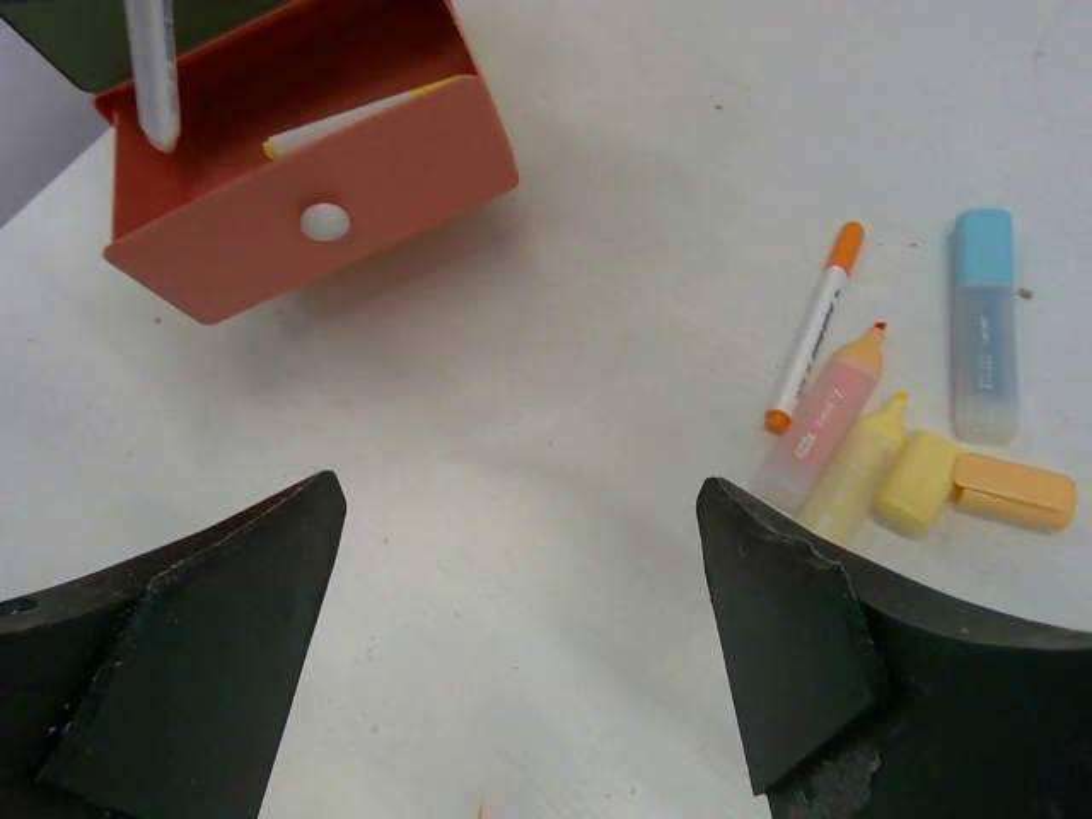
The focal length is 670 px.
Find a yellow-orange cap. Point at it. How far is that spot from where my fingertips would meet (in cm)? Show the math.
Where the fingertips would meet: pixel (518, 494), depth ≈ 14.9 cm
Yellow-orange cap: pixel (850, 238), depth ≈ 34.2 cm
Ahead = object depth − fingertip depth = 34.2 − 14.9 = 19.3 cm
Right of the fingertips ≈ 16.3 cm
Down from the fingertips ≈ -11.0 cm
Straight-line distance = √(ahead² + right² + down²) = √(19.3² + 16.3² + (-11.0)²) = 27.6 cm
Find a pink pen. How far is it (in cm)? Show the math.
Location: (840, 393)
Edge pixels: (802, 398), (850, 428)
Size in the image = √((850 − 802)² + (428 − 398)²) = 57 px
Actual size ≈ 2.5 cm
Depth = focal length × actual size / size in the image = 670 × 2.5 / 57 = 29.4 cm
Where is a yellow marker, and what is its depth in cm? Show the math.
Location: (836, 511)
Edge pixels: (840, 451), (882, 476)
Size in the image = √((882 − 840)² + (476 − 451)²) = 49 px
Actual size ≈ 2.0 cm
Depth = focal length × actual size / size in the image = 670 × 2.0 / 49 = 27.3 cm
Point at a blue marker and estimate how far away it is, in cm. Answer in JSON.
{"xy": [983, 282], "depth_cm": 30.5}
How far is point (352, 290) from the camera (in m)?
0.433
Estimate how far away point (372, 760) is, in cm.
30.3
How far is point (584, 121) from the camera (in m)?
0.442
